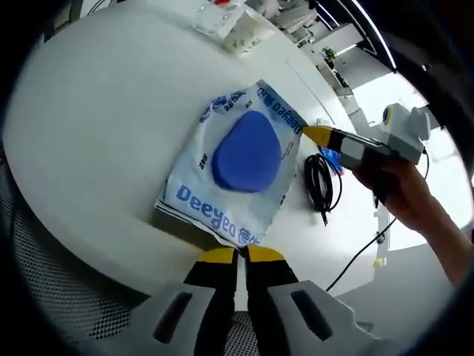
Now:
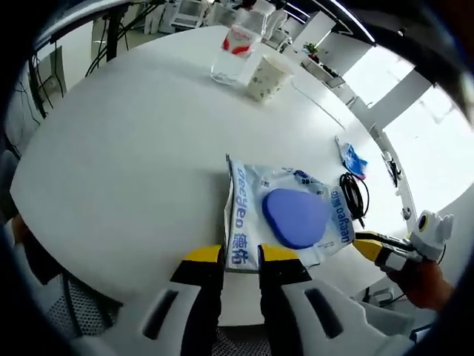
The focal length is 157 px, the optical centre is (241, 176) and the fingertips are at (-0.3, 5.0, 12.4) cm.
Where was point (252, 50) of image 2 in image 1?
[236, 4]
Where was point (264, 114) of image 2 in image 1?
[235, 65]
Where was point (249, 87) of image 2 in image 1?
[225, 39]
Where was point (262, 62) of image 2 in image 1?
[242, 16]
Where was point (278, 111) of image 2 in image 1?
[251, 67]
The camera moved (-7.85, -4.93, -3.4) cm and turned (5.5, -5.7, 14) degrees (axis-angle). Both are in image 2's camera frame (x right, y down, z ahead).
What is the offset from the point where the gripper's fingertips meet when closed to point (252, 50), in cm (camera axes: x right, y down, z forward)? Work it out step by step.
In image 1: (236, 4)
Lens distortion: too large to triangulate
Depth ≈ 19.5 cm
Right of the camera ≈ 1.9 cm
Down from the camera ≈ -20.9 cm
Offset = (right, down, depth) - fingertips = (1.9, -20.9, 19.5) - (-0.3, 5.0, 12.4) = (2.2, -25.9, 7.1) cm
Between the fingers? no
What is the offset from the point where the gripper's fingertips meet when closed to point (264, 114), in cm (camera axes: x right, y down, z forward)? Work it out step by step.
In image 1: (235, 65)
Lens distortion: too large to triangulate
Depth ≈ 25.7 cm
Right of the camera ≈ 3.9 cm
Down from the camera ≈ -10.9 cm
Offset = (right, down, depth) - fingertips = (3.9, -10.9, 25.7) - (-0.3, 5.0, 12.4) = (4.2, -15.9, 13.3) cm
Between the fingers? no
